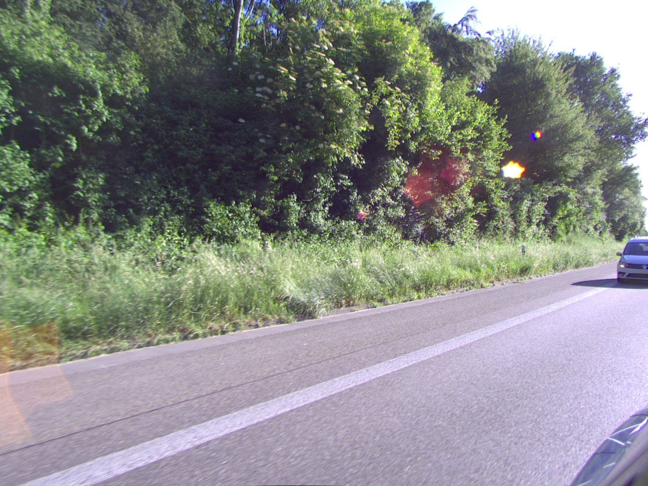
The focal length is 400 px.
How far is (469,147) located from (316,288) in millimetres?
17792

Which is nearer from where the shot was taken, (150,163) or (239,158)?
(150,163)

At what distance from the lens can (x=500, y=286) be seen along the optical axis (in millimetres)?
13866

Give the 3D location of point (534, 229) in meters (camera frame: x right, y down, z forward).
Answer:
(16.13, -0.98, 32.09)

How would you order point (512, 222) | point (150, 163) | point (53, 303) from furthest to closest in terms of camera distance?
1. point (512, 222)
2. point (150, 163)
3. point (53, 303)

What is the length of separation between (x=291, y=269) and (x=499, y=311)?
15.0ft

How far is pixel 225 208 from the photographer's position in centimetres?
1123

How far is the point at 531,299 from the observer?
422 inches

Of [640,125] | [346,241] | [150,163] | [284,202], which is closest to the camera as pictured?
[150,163]

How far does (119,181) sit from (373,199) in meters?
10.1

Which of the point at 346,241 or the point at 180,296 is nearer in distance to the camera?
the point at 180,296

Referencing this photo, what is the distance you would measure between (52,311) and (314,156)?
9464 millimetres

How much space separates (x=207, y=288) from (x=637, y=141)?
5207cm

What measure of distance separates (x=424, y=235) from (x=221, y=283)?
1489 centimetres

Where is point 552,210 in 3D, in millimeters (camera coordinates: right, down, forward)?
(19225, -2672, 35412)

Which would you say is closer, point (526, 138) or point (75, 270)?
point (75, 270)

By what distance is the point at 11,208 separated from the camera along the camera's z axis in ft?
25.5

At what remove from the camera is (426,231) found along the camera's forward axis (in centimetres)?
2000

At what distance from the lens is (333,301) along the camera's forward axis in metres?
8.79

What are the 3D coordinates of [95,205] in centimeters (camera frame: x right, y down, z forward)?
(-521, -81, 882)

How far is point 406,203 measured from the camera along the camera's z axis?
60.3 ft

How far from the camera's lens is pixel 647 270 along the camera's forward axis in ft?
51.6

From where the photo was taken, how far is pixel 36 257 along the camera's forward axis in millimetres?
7063
